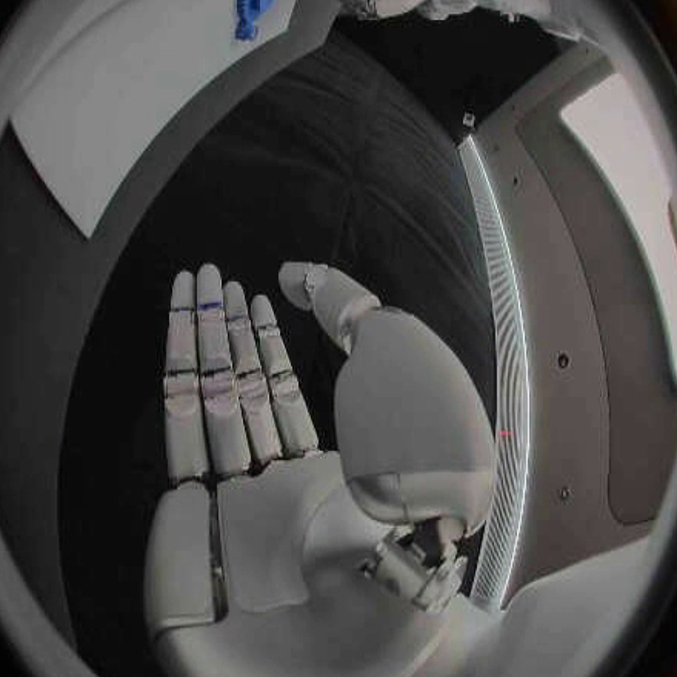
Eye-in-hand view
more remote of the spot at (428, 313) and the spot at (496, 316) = The spot at (496, 316)
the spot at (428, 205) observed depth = 46.5 inches
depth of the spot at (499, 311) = 54.4 inches
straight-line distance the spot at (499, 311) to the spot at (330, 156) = 60.0 inches
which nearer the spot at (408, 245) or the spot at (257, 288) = The spot at (257, 288)
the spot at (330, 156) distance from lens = 30.6 inches
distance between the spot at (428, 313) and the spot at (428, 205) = 26.1 inches
